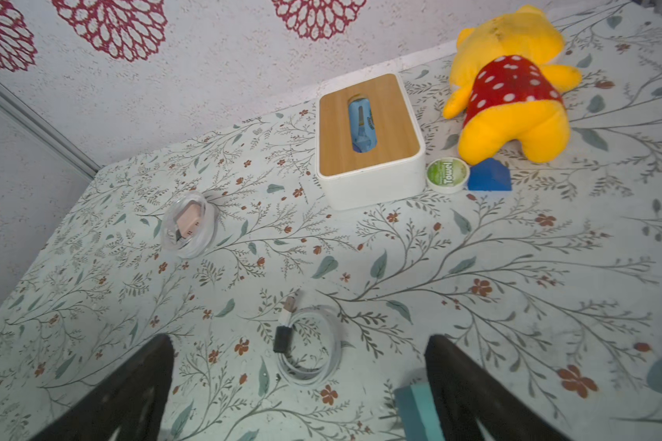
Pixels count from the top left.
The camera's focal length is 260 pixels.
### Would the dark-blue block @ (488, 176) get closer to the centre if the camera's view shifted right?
Yes

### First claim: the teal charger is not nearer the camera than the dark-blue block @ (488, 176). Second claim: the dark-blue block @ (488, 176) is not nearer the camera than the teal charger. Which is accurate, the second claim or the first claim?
The second claim

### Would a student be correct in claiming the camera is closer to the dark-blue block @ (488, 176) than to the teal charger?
No

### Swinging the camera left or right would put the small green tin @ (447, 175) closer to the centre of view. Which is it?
Right

